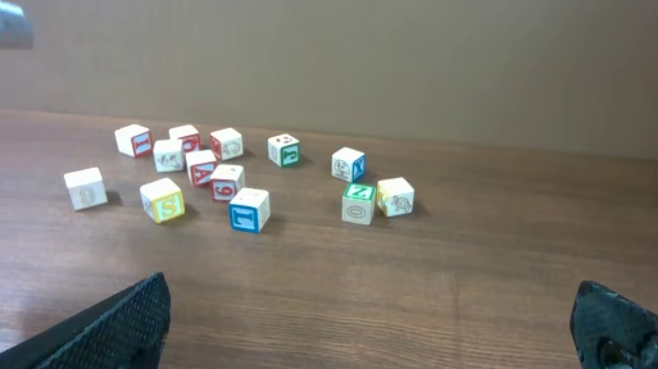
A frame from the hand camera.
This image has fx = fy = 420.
If the blue-lettered cube @ (348, 162) is tapped gently on its left side as the camera sees it, so it shifts a bit, are the baseball cube @ (163, 201) and the blue-lettered cube @ (348, 162) further apart or closer together afterwards?
further apart

From the viewpoint of someone facing the lens, which side is the baseball cube @ (163, 201) on when compared to the blue-lettered cube @ (348, 162), right or left?
right

